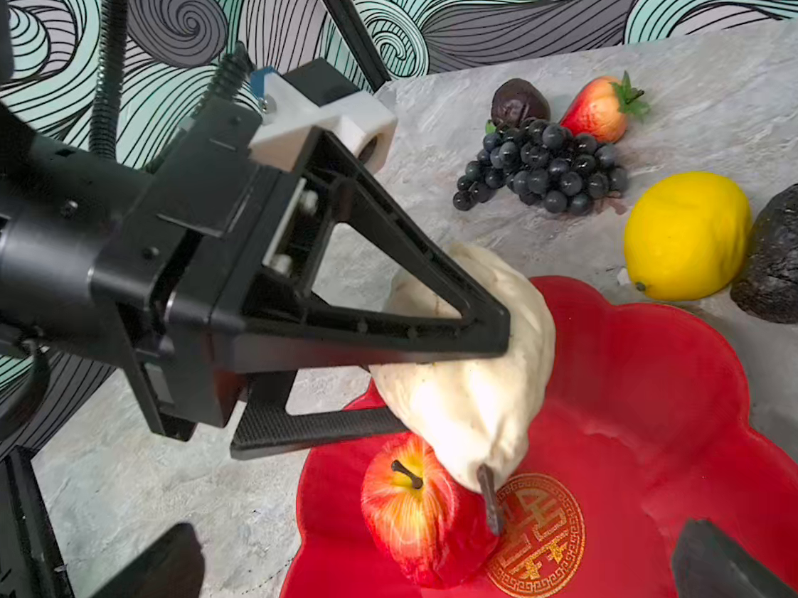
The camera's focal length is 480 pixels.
(1) How far would my fingertips travel in a straight line to get to the red apple at pixel column 422, row 520 (centimetres)? Just the number.
Solution: 13.9
